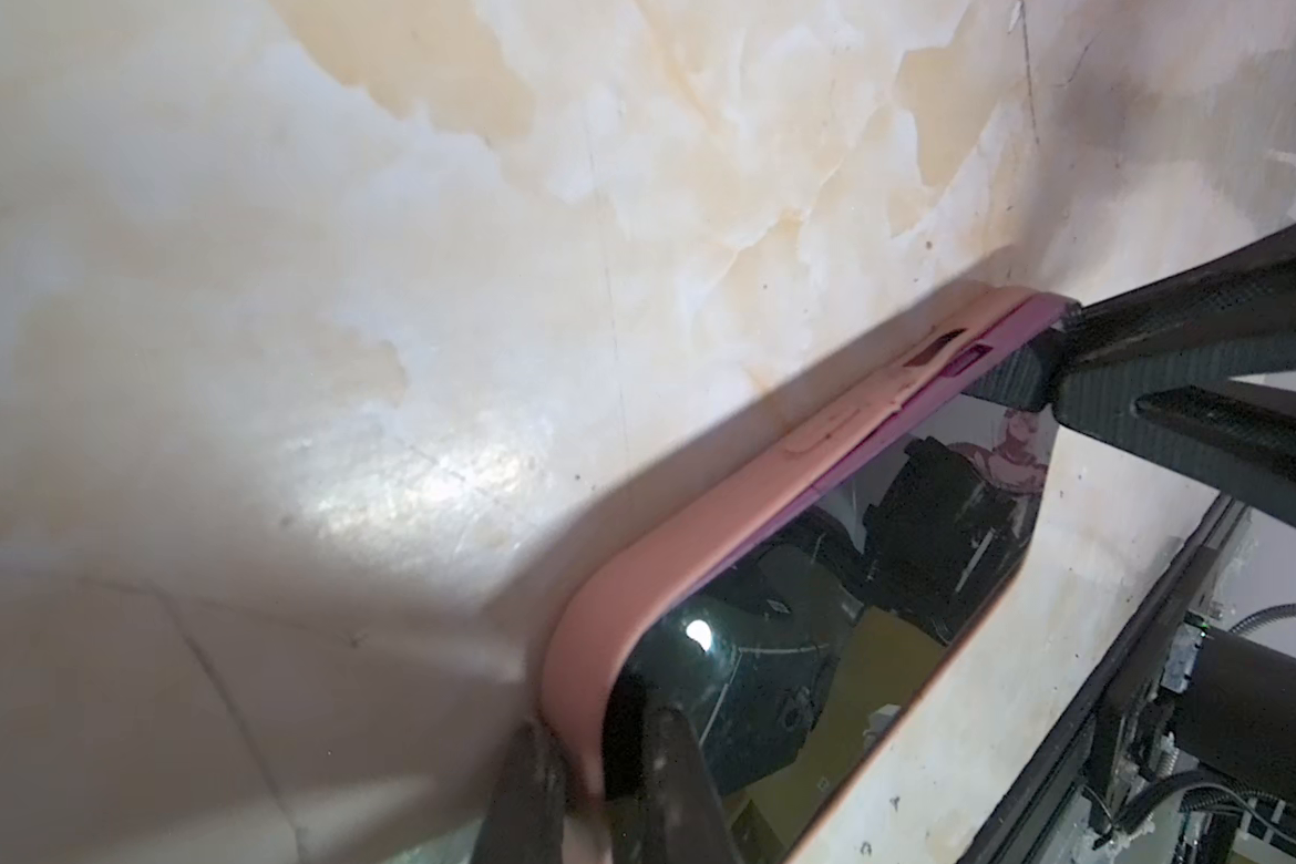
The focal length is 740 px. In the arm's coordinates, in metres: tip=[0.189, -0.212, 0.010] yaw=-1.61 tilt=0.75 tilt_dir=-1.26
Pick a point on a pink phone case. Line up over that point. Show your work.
Pink phone case: pixel (667, 549)
Spot straight below the gripper: (588, 774)
Gap right in the image ≈ 0.016 m
Gap up in the image ≈ 0.023 m
Image right, in the arm's axes = (cos(yaw), sin(yaw)) = (cos(-1.61), sin(-1.61)) = (-0.039, -0.999)
Image up, in the arm's axes = (-sin(yaw), cos(yaw)) = (0.999, -0.039)
Move = gap right × image right + gap up × image up = 0.016 × (-0.039, -0.999) + 0.023 × (0.999, -0.039) = (0.022, -0.017) m
Target = tip + move = (0.189, -0.212) + (0.022, -0.017) = (0.211, -0.229) m
Length of the move = √(0.022² + (-0.017)²) = 0.028 m
Lined up before moving (within 0.02 m)? 0.028 ≥ 0.02, so no
